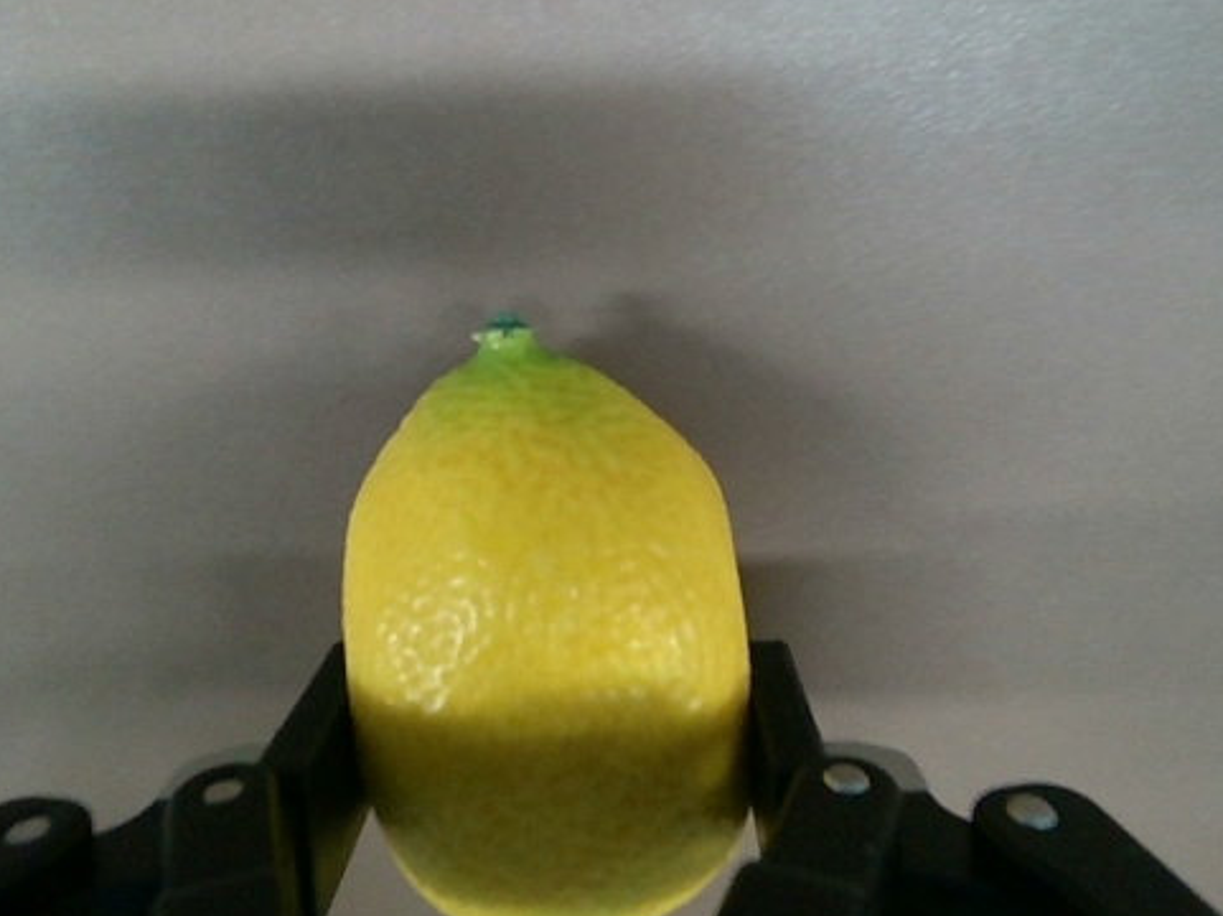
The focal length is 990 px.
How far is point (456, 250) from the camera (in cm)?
17.0
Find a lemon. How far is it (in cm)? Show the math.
Pixel: (545, 609)
Edge pixels: (347, 637), (740, 609)
Size in pixels = sqrt((740 - 347)**2 + (637 - 609)**2) = 394 px
Physical size ~ 5.5 cm
Distance = focal length * physical size / size in pixels = 990 * 5.5 / 394 = 13.8 cm
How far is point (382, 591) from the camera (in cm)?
13.4
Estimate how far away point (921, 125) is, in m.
0.162
